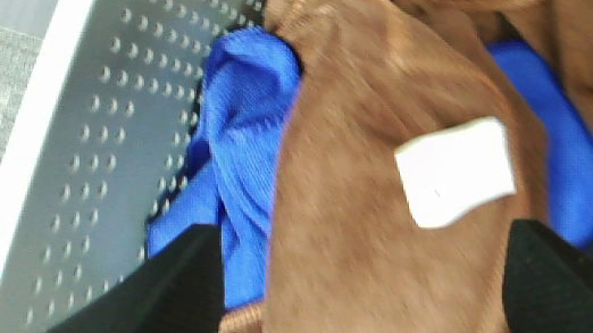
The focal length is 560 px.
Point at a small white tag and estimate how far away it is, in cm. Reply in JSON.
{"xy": [456, 168], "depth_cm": 17.2}
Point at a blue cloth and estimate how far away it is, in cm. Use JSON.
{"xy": [253, 71], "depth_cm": 25.0}
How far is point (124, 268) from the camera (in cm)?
23.0
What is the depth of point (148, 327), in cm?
8.2
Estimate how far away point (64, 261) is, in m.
0.192
